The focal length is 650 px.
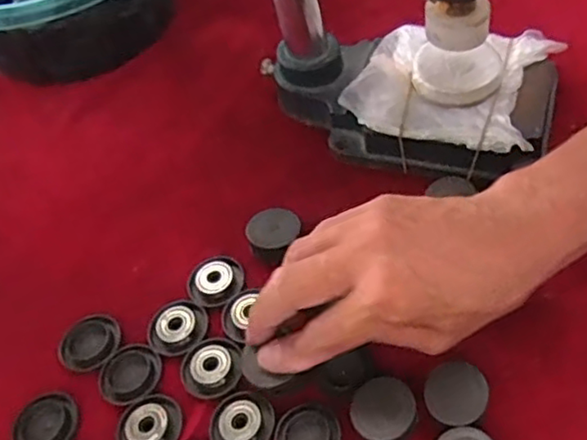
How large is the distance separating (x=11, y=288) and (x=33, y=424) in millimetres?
94

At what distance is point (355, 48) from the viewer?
18.32 inches

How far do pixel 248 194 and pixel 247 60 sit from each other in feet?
0.450

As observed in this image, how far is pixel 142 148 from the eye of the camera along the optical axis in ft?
1.584

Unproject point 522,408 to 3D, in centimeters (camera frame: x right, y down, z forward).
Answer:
(11.7, 9.7, 32.2)

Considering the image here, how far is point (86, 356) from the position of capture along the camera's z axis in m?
0.391

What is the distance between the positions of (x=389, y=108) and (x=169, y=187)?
0.159 metres

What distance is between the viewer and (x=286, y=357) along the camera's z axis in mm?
339

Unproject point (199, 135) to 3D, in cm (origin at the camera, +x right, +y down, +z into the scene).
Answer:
(-6.6, -6.2, 48.1)

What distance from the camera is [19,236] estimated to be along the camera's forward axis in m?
0.460

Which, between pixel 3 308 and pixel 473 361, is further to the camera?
pixel 3 308

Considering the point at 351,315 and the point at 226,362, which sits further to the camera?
the point at 226,362

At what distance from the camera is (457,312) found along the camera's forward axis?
0.968 ft

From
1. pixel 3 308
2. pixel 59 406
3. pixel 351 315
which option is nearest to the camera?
pixel 351 315

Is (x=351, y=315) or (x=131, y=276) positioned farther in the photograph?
(x=131, y=276)

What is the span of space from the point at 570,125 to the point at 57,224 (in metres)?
0.354

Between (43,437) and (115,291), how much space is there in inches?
3.42

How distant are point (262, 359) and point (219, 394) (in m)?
0.034

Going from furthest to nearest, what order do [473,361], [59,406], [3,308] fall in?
[3,308]
[59,406]
[473,361]

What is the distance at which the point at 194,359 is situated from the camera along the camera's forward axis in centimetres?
37.4

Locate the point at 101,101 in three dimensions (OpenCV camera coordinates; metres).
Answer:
(-0.141, -0.090, 0.510)

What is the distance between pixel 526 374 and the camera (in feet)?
1.085

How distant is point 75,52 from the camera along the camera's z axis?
1.691 feet
